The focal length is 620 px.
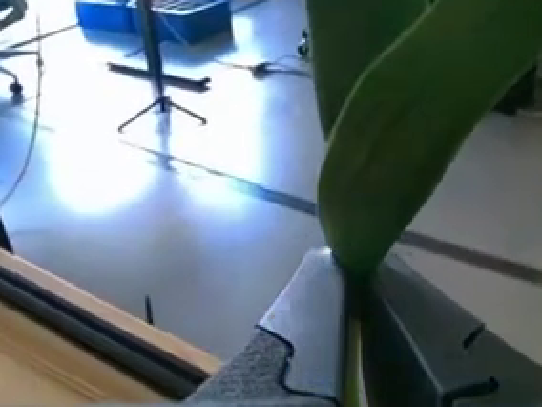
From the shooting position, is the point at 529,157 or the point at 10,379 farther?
the point at 529,157

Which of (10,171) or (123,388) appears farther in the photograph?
(10,171)

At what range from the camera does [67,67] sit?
12.254 feet

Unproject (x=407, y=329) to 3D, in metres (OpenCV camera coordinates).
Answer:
(0.016, 0.015, 0.074)

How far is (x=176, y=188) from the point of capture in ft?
8.03

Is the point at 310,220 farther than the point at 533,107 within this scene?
No

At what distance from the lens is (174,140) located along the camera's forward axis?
2816mm

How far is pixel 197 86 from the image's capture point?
3.33 metres

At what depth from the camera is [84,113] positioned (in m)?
3.14

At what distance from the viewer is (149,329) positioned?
1.550 feet

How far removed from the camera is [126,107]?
317.5 cm

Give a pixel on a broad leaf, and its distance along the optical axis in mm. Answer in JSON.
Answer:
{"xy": [481, 37], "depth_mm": 82}

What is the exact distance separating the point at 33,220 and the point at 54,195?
0.17 meters

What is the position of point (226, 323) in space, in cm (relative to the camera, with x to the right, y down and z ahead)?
(-12.4, 33.9, 178.5)

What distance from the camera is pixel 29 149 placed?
2.84m

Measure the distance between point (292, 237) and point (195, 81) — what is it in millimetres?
1554

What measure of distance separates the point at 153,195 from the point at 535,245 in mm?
1387

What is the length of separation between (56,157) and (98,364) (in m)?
2.44
